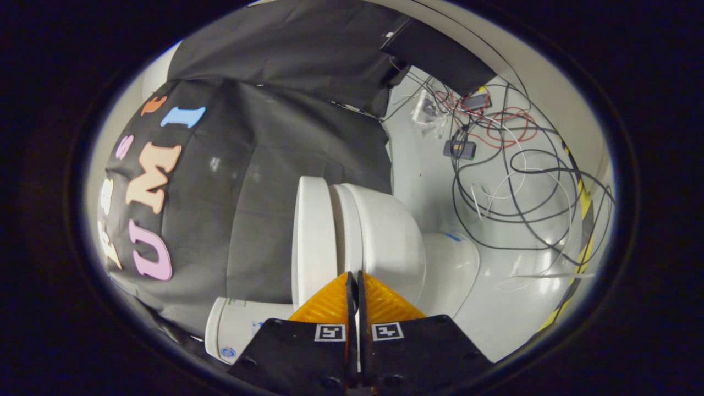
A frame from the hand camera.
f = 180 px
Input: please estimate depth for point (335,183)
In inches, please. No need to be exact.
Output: 31 inches
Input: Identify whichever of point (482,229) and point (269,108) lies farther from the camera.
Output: point (269,108)
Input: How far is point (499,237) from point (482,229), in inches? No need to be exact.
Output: 2 inches
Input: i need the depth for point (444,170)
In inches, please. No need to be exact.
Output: 20 inches
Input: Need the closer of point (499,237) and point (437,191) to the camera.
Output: point (499,237)
